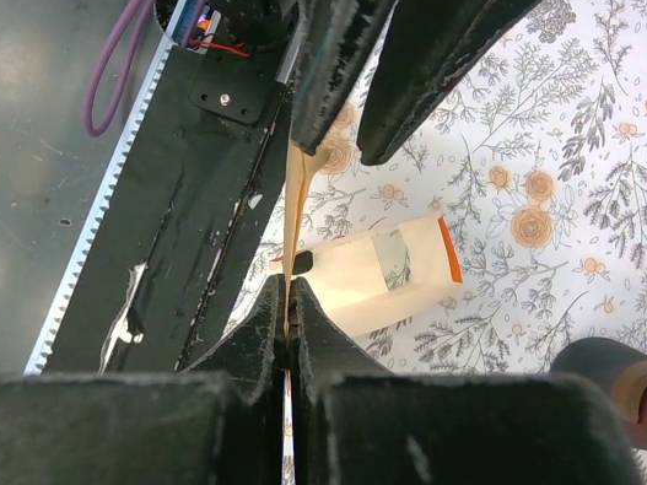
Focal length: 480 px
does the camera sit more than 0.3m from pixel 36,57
yes
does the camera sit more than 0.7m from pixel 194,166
no
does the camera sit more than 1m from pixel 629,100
no
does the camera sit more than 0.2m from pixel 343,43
no
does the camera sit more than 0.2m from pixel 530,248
yes
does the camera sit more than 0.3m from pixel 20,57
yes
